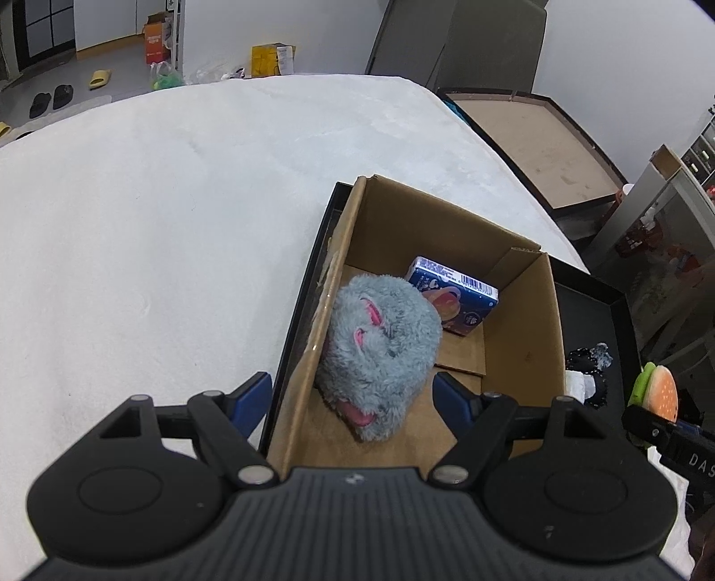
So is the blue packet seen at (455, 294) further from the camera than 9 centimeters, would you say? yes
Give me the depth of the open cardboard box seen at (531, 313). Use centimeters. 20.8 centimeters
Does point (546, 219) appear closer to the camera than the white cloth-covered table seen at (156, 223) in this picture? no
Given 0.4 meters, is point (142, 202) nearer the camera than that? yes
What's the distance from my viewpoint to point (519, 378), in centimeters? 20.2 centimeters
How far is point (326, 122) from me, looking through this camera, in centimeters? 40.4 centimeters
